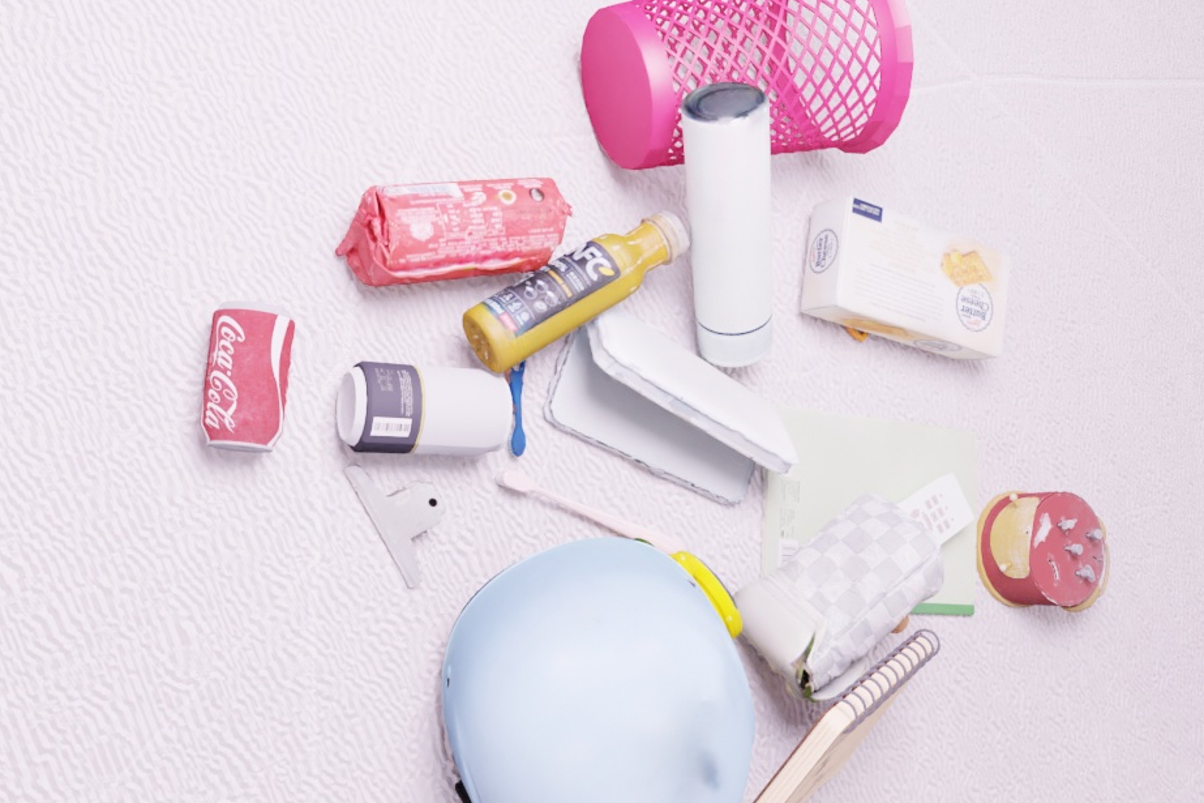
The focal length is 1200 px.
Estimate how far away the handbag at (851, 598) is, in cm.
100.3
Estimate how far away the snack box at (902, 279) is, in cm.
111.3
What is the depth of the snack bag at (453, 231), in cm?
88.9
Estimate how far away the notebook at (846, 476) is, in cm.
110.9
